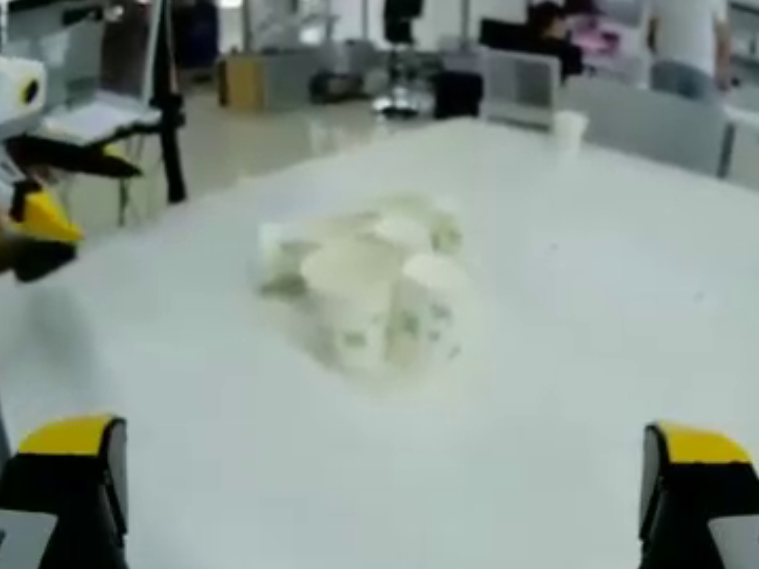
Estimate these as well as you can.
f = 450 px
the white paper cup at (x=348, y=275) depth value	13 in
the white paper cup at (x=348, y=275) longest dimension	4 in
